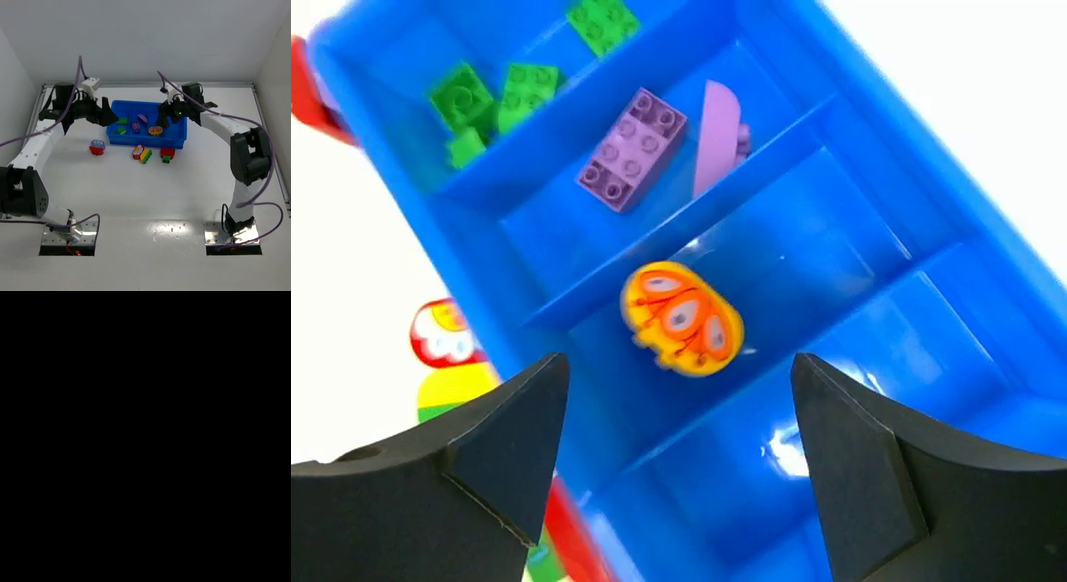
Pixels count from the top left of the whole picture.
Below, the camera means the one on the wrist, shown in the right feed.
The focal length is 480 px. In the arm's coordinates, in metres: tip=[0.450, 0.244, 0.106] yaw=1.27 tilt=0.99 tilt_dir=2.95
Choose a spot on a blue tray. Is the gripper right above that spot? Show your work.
Blue tray: pixel (837, 243)
Spot straight below the gripper: (707, 363)
Offset right in the picture ~ 0.067 m
Offset up in the picture ~ 0.063 m
Picture right, in the arm's axes = (cos(yaw), sin(yaw)) = (cos(1.27), sin(1.27)) = (0.296, 0.955)
Picture up, in the arm's axes = (-sin(yaw), cos(yaw)) = (-0.955, 0.296)
Move = offset right * picture right + offset up * picture up = 0.067 * (0.296, 0.955) + 0.063 * (-0.955, 0.296) = (-0.040, 0.083) m
New position = tip + move = (0.450, 0.244) + (-0.040, 0.083) = (0.410, 0.327) m
Length of the move = sqrt((-0.040)**2 + 0.083**2) = 0.092 m
Lined up (within 0.02 m)? 0.092 >= 0.02, so no
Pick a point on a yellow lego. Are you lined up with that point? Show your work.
Yellow lego: pixel (681, 318)
Spot straight below the gripper: (707, 363)
Offset right in the picture ~ -0.012 m
Offset up in the picture ~ 0.021 m
Picture right, in the arm's axes = (cos(yaw), sin(yaw)) = (cos(1.27), sin(1.27)) = (0.296, 0.955)
Picture up, in the arm's axes = (-sin(yaw), cos(yaw)) = (-0.955, 0.296)
Move = offset right * picture right + offset up * picture up = -0.012 * (0.296, 0.955) + 0.021 * (-0.955, 0.296) = (-0.024, -0.005) m
New position = tip + move = (0.450, 0.244) + (-0.024, -0.005) = (0.426, 0.239) m
Length of the move = sqrt((-0.024)**2 + (-0.005)**2) = 0.025 m
Lined up (within 0.02 m)? 0.025 >= 0.02, so no
